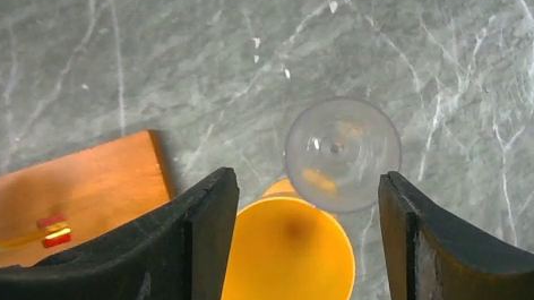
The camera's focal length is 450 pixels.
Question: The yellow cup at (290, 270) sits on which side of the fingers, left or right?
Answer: left

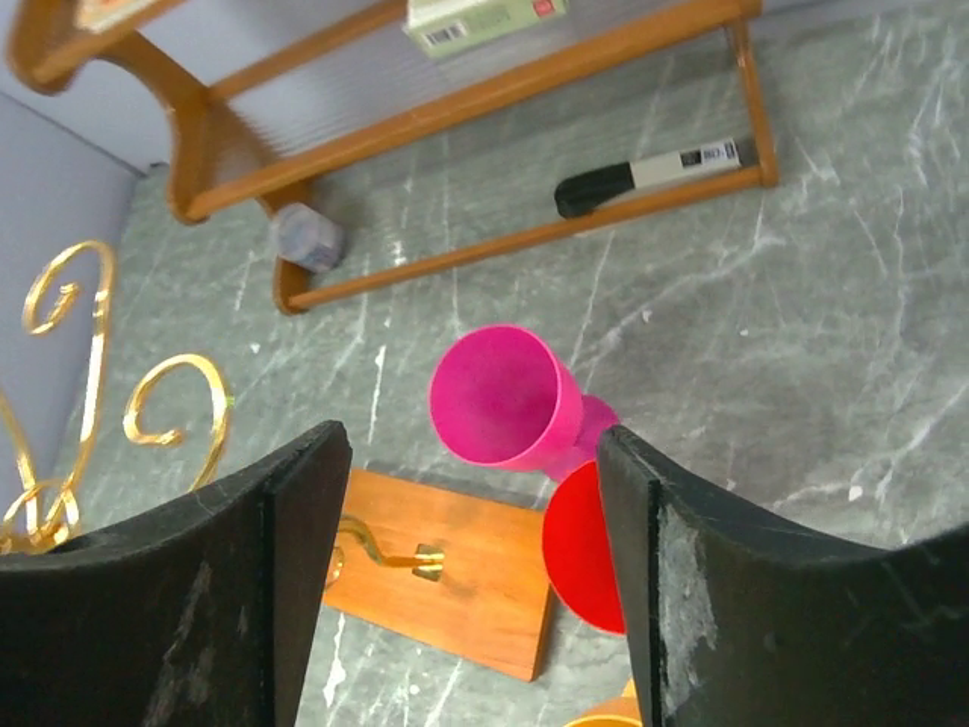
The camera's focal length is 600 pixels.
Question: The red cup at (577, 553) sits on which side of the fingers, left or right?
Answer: right

